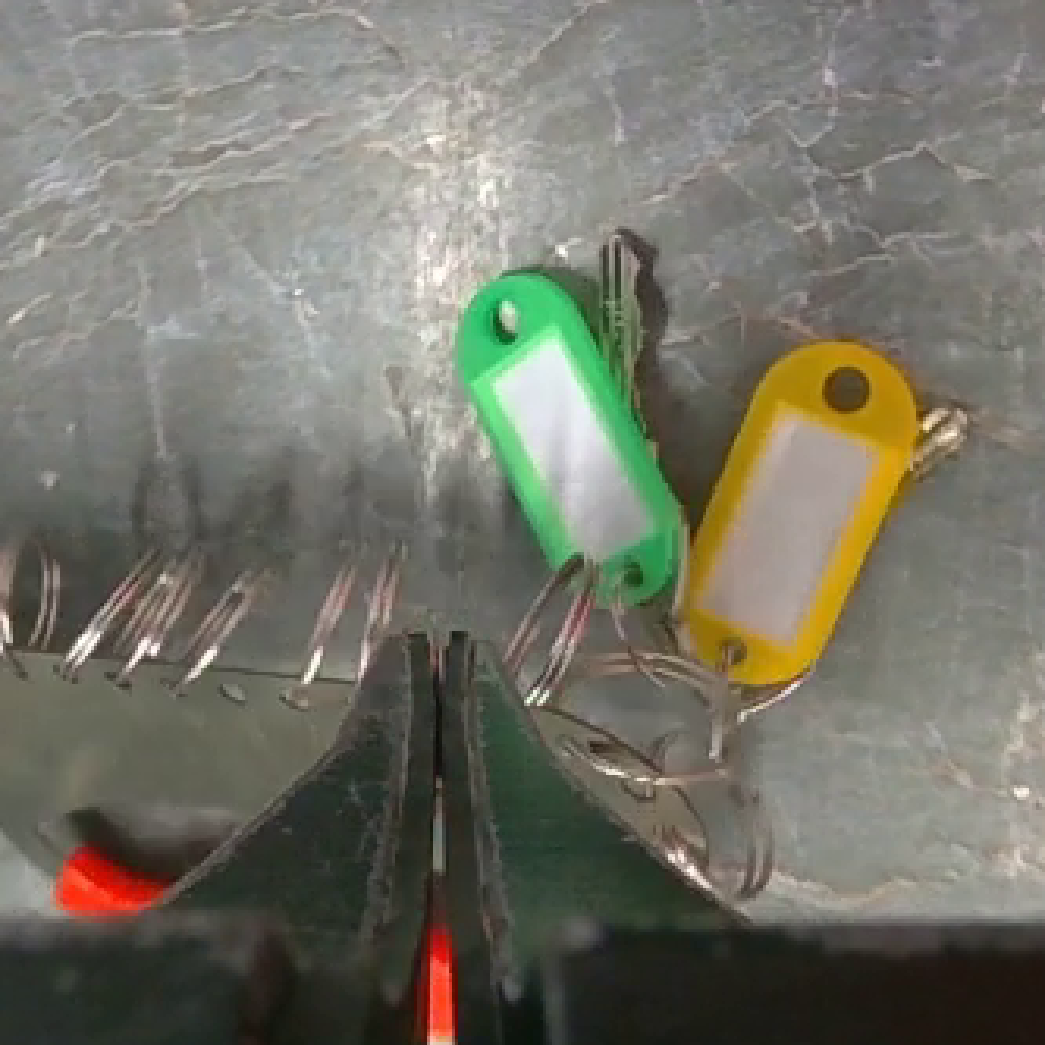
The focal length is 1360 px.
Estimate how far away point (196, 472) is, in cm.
21.8
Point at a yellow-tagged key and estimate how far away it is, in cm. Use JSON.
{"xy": [798, 509], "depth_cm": 18.0}
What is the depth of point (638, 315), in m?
0.188
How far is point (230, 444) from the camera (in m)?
0.215
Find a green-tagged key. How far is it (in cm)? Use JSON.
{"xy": [569, 431], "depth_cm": 18.7}
